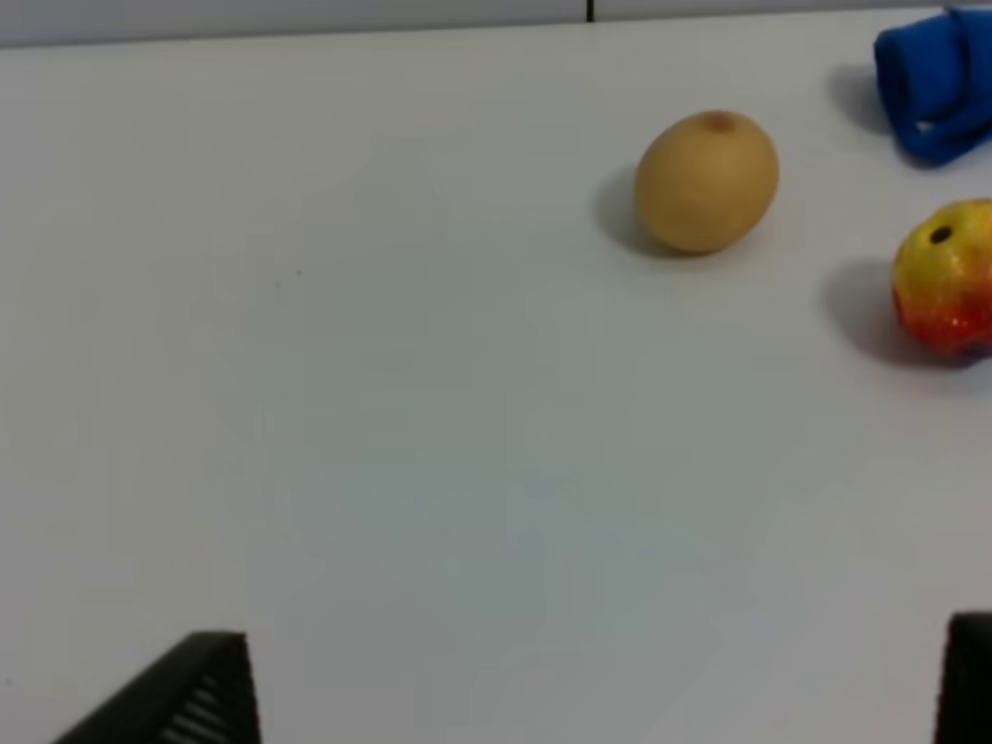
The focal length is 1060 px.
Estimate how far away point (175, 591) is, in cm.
41.9
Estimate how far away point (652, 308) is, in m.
0.514
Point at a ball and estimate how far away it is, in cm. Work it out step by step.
Location: (978, 282)
Endpoints: (976, 199), (976, 358)
Apparent span = 358 - 199 = 159 px
Physical span ≈ 6.7 cm
Depth = focal length × physical span / apparent span = 1060 × 6.7 / 159 = 44.7 cm
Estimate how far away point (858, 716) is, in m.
0.384
